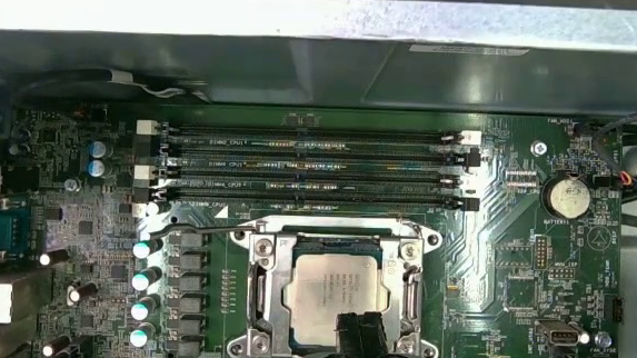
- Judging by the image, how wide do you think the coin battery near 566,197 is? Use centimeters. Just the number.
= 2
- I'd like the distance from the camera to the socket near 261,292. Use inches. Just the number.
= 8
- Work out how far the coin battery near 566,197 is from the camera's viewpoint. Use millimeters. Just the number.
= 216
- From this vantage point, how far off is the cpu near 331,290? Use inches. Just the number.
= 8
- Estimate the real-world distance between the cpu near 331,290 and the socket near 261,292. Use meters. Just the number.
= 0.03
